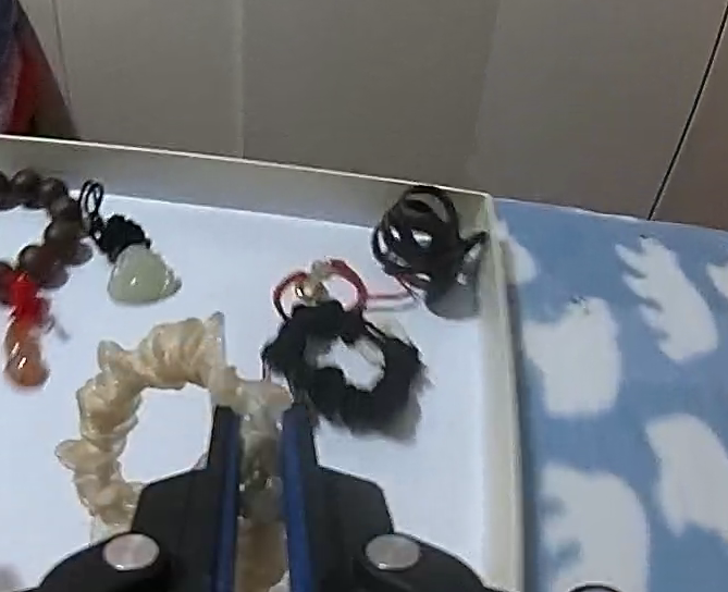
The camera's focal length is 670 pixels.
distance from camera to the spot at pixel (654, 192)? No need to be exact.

120 cm

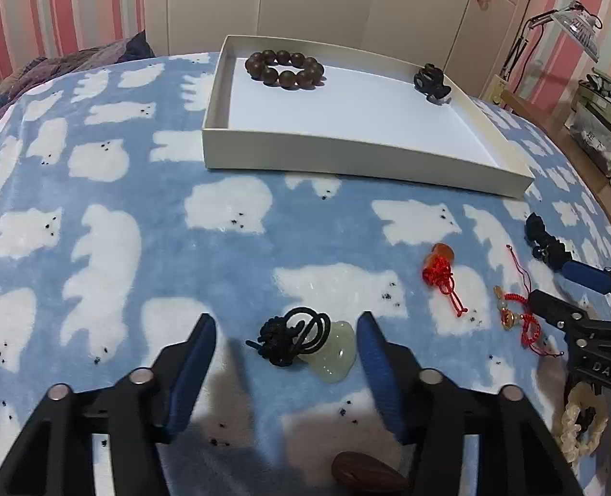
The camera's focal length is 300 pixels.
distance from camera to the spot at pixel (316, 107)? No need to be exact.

27 cm

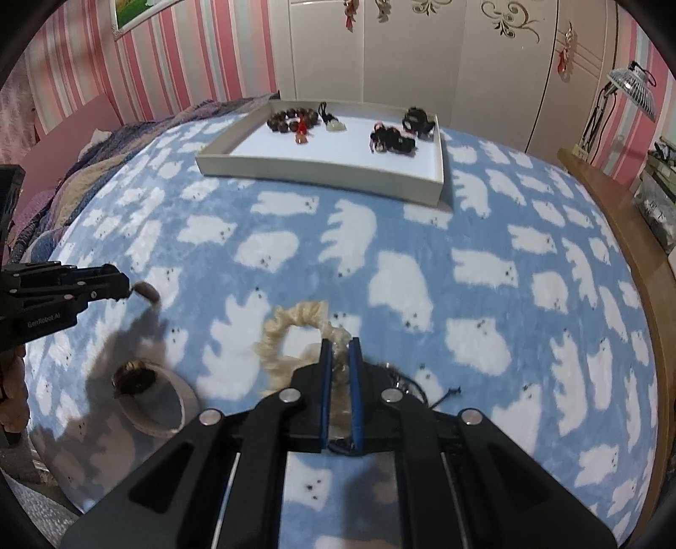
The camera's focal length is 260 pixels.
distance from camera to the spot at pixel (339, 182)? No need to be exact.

28 cm

